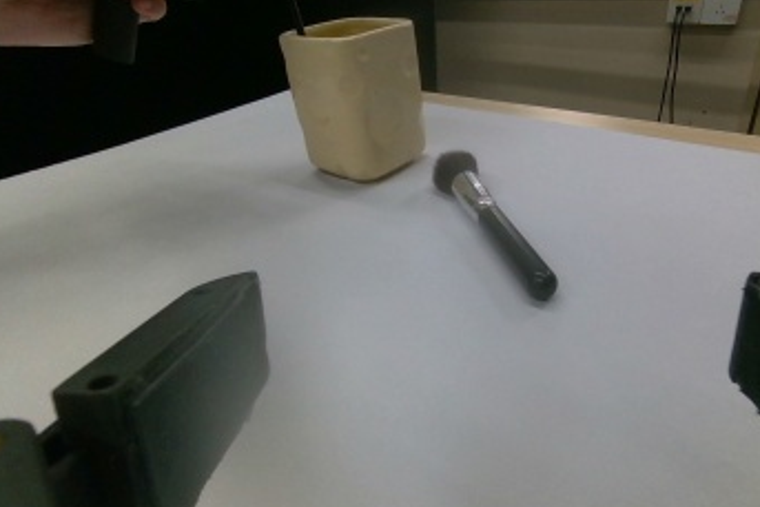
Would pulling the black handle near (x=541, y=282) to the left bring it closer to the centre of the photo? Yes
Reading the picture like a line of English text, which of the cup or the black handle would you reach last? The black handle
